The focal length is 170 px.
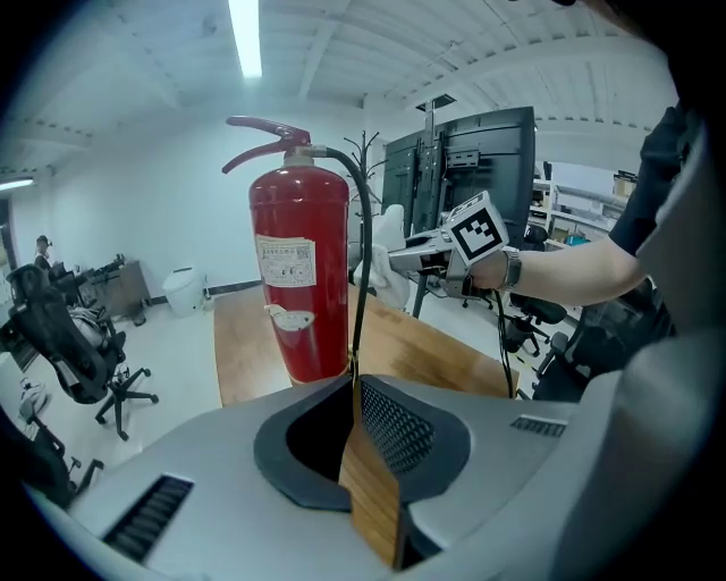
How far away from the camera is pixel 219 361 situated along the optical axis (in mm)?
359

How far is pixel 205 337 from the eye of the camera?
4.513 feet

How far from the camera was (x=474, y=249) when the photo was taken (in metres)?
0.20

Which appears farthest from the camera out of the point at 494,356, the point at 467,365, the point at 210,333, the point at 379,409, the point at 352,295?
the point at 210,333

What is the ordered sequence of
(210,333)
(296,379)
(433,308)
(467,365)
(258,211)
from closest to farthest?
(258,211) → (296,379) → (467,365) → (210,333) → (433,308)

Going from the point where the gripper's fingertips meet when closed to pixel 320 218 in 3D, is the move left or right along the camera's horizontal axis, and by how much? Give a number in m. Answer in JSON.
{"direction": "left", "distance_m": 0.046}

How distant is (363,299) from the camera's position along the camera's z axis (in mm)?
303

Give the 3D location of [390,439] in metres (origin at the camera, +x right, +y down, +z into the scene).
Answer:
(0.018, 0.081, 0.070)

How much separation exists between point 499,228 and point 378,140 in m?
2.82

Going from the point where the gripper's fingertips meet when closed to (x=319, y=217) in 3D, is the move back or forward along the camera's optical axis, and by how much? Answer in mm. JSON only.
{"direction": "forward", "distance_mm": 59}

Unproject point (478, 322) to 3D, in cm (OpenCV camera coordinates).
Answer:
(138.4, 44.5, 169.2)

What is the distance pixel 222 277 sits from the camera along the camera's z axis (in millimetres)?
2085

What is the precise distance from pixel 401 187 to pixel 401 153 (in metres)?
0.28

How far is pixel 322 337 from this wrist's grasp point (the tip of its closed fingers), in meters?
0.14

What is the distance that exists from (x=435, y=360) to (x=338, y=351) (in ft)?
0.94

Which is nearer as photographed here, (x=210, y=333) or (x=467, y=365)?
(x=467, y=365)

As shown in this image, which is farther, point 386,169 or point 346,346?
point 386,169

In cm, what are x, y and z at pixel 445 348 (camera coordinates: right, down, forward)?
(25.0, 18.4, 43.6)

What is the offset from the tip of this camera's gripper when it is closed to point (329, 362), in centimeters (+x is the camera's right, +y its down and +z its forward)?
(-5.2, 7.3, 14.8)

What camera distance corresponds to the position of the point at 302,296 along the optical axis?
19.4 centimetres

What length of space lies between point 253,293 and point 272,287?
652mm

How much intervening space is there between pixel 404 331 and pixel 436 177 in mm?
817

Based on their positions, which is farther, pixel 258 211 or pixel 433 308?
pixel 433 308

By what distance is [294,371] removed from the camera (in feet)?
0.86

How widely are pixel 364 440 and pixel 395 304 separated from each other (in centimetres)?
25.6

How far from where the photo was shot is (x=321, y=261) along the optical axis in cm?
18.7

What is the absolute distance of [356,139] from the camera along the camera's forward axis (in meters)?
2.11
